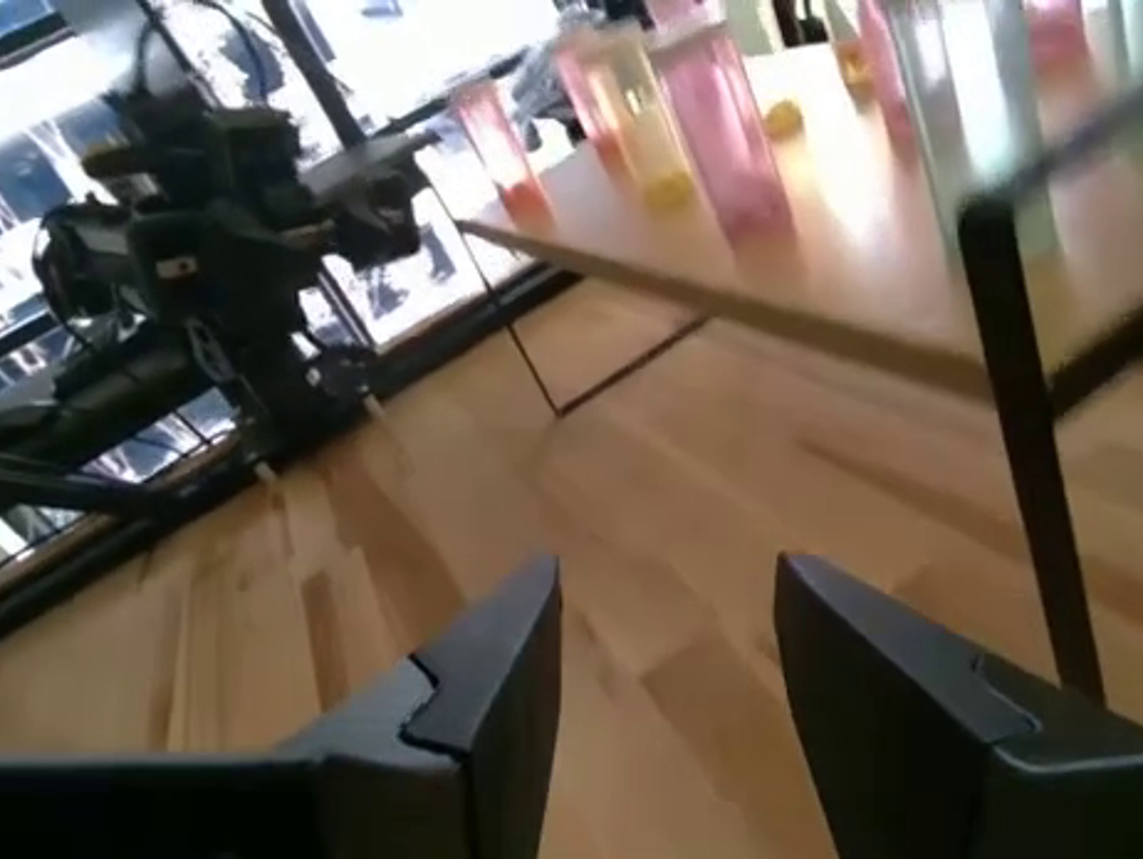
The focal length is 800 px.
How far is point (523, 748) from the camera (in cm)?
7.5
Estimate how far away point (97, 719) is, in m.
0.47
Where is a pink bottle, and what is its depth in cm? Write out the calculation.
Position in the image: (696, 58)
Opposite edges: (685, 146), (761, 116)
Size in the image = √((761 − 685)² + (146 − 116)²) = 82 px
Physical size ≈ 2.4 cm
Depth = focal length × physical size ÷ size in the image = 800 × 2.4 ÷ 82 = 23.4 cm
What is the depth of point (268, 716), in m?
0.41
